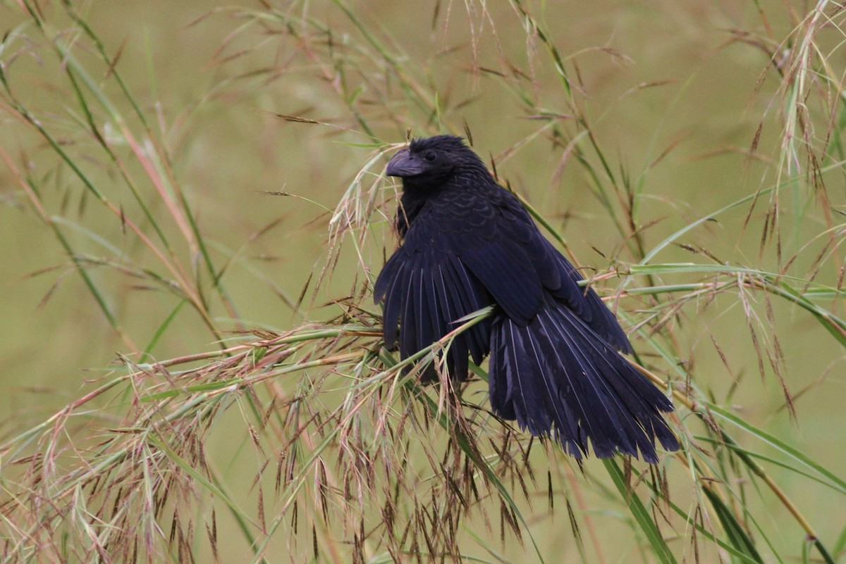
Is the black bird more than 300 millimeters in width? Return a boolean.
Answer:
False
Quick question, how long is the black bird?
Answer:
It's about 295 millimeters long.
